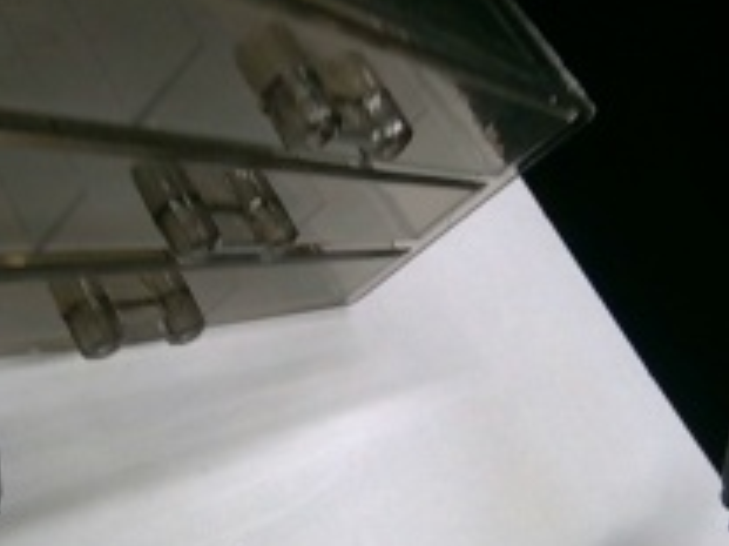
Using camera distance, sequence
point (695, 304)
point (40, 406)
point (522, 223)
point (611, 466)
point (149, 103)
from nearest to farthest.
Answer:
point (149, 103), point (40, 406), point (611, 466), point (522, 223), point (695, 304)

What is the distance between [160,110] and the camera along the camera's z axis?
0.12 meters

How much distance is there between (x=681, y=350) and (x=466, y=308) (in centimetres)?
72.8

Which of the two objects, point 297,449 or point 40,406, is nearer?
point 40,406

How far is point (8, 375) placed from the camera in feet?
0.53

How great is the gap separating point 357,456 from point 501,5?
14.2 centimetres

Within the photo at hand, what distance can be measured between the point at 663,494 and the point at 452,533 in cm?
20.2

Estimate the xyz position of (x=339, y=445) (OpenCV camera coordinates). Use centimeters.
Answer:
(-0.8, 5.3, 23.4)

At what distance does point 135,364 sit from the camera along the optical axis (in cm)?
19.1

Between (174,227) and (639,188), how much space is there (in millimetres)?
1071

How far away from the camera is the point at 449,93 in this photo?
165 millimetres

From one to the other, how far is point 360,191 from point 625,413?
298 mm

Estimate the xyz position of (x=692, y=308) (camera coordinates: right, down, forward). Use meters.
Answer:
(0.419, 0.047, 1.027)

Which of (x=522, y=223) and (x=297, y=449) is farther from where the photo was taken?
(x=522, y=223)

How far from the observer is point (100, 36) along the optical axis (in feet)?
0.32

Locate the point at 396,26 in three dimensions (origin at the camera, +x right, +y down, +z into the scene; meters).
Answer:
(0.005, -0.041, 0.131)

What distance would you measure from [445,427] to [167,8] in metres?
0.21

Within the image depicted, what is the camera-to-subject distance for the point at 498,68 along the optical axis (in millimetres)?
169

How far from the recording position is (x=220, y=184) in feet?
0.48

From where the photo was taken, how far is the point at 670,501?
0.41 m

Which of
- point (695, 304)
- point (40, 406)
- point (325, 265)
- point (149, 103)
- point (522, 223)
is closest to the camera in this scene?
point (149, 103)

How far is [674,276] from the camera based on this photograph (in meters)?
1.06

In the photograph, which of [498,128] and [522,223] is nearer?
[498,128]
